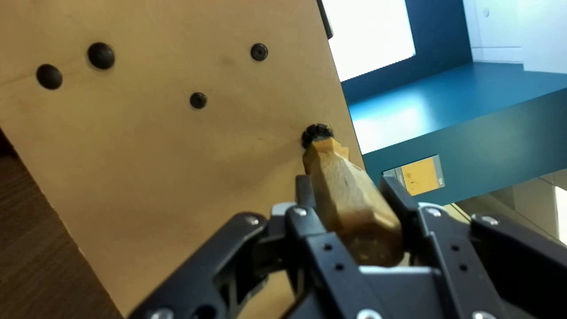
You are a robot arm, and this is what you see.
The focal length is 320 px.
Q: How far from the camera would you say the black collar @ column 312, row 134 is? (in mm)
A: 288 millimetres.
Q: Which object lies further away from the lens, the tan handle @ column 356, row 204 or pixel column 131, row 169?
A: Pixel column 131, row 169.
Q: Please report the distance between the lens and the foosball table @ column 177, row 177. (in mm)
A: 311 millimetres.
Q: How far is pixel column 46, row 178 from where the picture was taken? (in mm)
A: 311 millimetres.
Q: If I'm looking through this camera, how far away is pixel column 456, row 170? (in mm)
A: 2330 millimetres.
